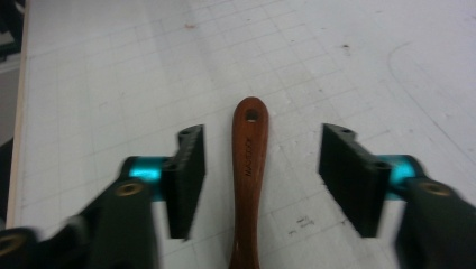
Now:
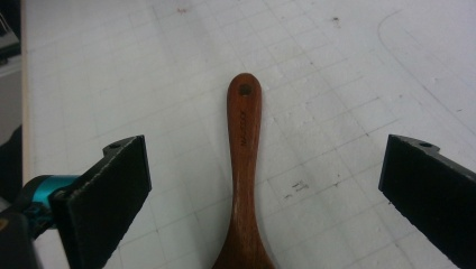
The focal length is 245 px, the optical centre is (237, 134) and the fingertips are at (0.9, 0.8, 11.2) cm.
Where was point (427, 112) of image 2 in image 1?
[438, 150]
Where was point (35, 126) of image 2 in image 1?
[28, 137]
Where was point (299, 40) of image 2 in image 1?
[308, 66]
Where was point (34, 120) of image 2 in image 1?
[27, 131]
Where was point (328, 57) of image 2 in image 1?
[337, 85]
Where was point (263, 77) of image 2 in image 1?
[270, 102]
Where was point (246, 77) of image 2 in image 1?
[253, 102]
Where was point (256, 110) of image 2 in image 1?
[262, 137]
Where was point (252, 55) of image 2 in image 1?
[259, 77]
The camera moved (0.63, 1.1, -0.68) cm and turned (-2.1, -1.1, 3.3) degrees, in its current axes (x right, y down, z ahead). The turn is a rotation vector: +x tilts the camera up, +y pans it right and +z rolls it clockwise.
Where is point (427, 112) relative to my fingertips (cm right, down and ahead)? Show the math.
Same point in image 1: (438, 150)
Lens distortion: small
Corrected for the turn = (438, 150) rotated by (2.1, 1.1, -3.3) degrees = (446, 129)
Shift in x = 446 - 427 = 19 px
Pixels from centre = 446 - 237 = 209 px
Depth = (focal length × move right - pixels from centre × move ahead) / shift = (245 × 0.63 - 209 × (-0.68)) / 19 = (154.35 - (-142.12)) / 19 = 296.47 / 19 = 15.6 cm
Right of the camera ≈ 12.3 cm
Down from the camera ≈ -1.4 cm
From the fingertips = (right, down, depth) - fingertips = (12.3, -1.4, 15.6) - (0.9, 0.8, 11.2) = (11.4, -2.2, 4.4) cm
Would the fingertips close on that exact spot? no
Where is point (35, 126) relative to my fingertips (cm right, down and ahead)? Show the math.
Same point in image 1: (28, 137)
Lens distortion: small
Corrected for the turn = (28, 137) rotated by (2.1, 1.1, -3.3) degrees = (36, 140)
Shift in y = 140 - 126 = 14 px
Pixels from centre = 140 - 134 = 6 px
Depth = (focal length × move down - pixels from centre × move ahead) / shift = (245 × 1.1 - 6 × (-0.68)) / 14 = (269.5 - (-4.08)) / 14 = 273.58 / 14 = 19.5 cm
Right of the camera ≈ -16.3 cm
Down from the camera ≈ -0.7 cm
From the fingertips = (right, down, depth) - fingertips = (-16.3, -0.7, 19.5) - (0.9, 0.8, 11.2) = (-17.2, -1.5, 8.3) cm
Would the fingertips close on that exact spot? no
